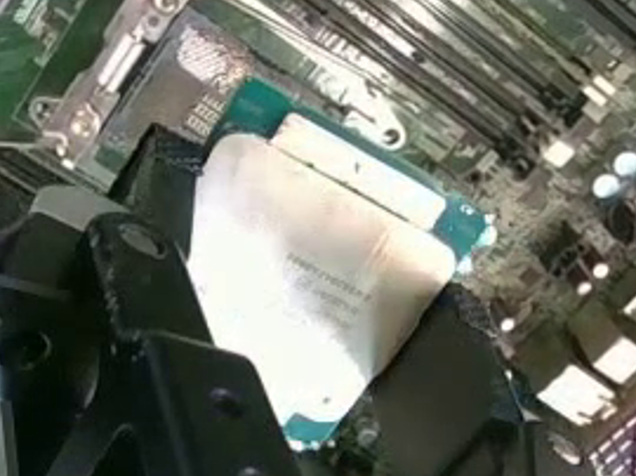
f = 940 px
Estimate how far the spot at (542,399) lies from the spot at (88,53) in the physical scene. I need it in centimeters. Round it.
Roughly 19 centimeters.
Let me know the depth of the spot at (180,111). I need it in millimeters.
Roughly 291 millimeters.
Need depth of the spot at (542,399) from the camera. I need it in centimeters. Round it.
Roughly 32 centimeters.
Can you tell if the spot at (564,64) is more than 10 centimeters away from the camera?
Yep.
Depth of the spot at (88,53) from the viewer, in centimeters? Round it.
Roughly 28 centimeters.
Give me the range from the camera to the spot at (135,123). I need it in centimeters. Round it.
Roughly 29 centimeters.
